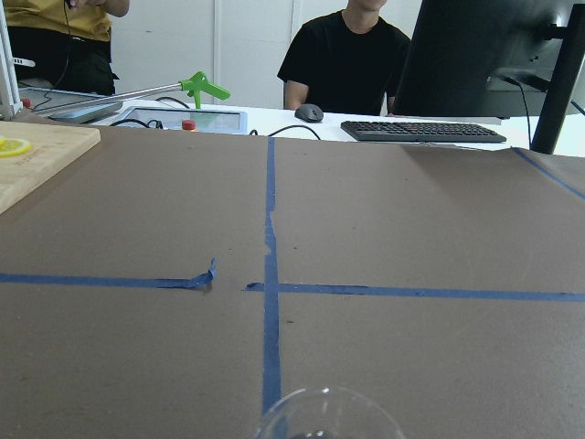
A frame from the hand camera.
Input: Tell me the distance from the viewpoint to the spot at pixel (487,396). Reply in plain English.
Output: Maybe 0.236 m.
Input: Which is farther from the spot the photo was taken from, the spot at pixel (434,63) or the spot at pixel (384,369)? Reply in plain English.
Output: The spot at pixel (434,63).
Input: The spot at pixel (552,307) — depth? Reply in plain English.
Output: The spot at pixel (552,307) sits about 0.318 m away.
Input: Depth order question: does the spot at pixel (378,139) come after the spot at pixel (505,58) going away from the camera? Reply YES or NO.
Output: YES.
